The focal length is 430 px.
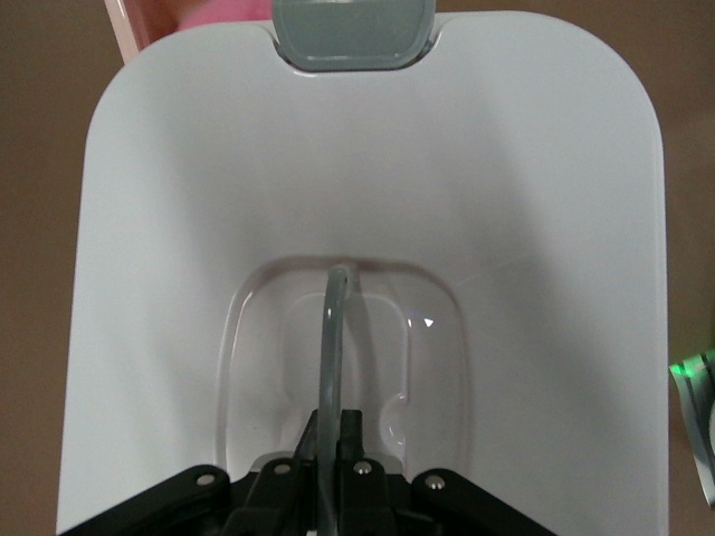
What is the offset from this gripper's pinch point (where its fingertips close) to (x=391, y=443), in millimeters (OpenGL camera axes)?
(22, -3, -2)

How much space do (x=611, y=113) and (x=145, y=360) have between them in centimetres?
19.9

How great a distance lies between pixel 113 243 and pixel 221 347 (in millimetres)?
59

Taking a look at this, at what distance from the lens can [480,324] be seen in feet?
0.548

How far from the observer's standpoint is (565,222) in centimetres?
16.0

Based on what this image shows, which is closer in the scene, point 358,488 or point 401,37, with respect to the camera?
point 358,488

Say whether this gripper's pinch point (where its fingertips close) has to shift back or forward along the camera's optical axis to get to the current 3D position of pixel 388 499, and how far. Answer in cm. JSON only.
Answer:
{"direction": "back", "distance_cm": 6.2}

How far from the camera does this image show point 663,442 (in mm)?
151

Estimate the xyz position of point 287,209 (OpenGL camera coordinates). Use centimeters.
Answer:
(-2.9, 2.5, -17.1)

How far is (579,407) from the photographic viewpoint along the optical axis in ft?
0.520

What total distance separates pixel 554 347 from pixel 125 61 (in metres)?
0.338

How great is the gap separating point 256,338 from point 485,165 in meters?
0.111

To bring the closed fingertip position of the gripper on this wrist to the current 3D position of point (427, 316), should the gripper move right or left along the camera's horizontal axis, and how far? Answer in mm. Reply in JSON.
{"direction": "right", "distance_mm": 36}

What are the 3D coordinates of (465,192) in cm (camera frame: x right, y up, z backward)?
(4.0, 3.0, -16.4)

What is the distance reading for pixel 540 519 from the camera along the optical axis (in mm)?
159

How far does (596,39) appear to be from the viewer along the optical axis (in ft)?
0.518

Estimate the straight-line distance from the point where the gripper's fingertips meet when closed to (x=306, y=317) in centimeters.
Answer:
4.6

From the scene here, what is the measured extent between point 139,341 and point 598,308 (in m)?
0.174

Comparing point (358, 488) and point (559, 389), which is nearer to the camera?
point (358, 488)

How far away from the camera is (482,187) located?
16.3 centimetres

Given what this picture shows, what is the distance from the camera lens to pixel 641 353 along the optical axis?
6.05 inches

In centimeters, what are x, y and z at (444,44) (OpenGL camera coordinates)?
(3.1, 8.6, -16.2)

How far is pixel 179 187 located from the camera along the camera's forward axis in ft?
0.565
